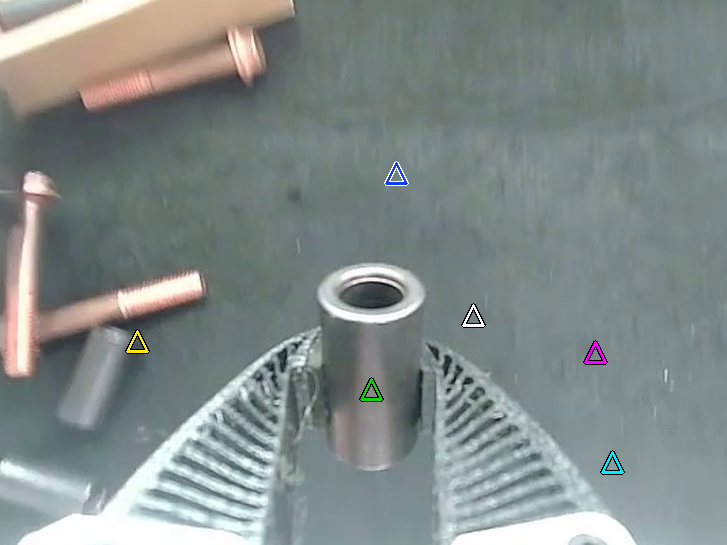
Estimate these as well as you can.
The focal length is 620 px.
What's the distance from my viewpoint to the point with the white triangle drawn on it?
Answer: 23.6cm
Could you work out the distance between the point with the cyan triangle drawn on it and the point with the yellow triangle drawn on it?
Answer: 18.4cm
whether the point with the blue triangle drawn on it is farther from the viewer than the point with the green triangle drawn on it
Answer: Yep
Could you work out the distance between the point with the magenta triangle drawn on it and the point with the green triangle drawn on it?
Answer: 14.2cm
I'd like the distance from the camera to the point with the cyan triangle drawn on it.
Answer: 22.3cm
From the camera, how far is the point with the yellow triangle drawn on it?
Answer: 24.6cm
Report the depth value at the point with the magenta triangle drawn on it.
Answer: 22.9cm
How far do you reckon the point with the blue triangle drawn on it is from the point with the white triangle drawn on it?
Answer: 6.5cm
